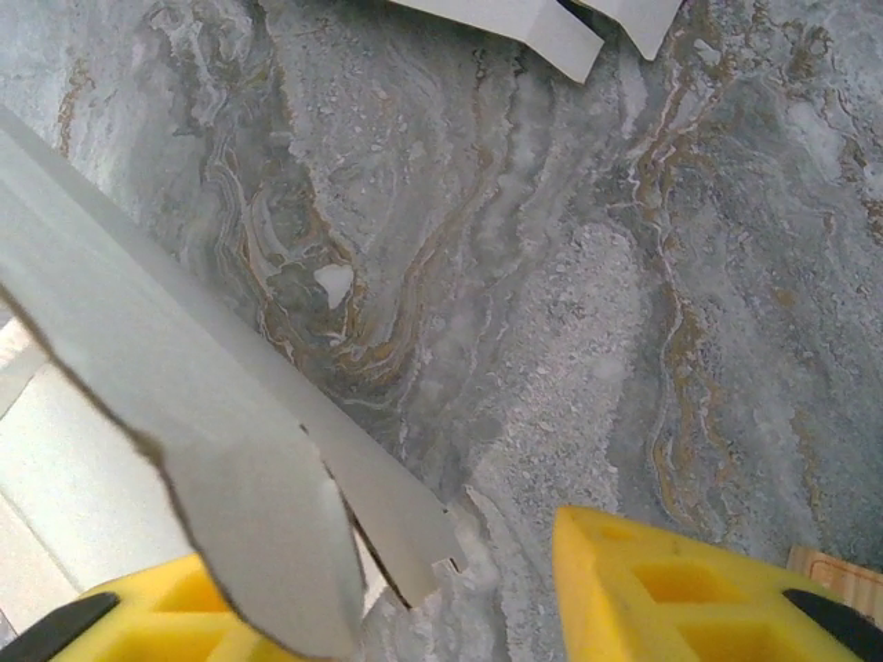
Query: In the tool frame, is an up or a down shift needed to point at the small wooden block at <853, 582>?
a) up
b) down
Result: b
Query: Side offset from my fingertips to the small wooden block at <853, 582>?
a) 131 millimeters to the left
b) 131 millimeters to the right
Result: b
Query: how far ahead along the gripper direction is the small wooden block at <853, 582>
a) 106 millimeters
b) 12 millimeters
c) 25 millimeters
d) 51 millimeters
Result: d
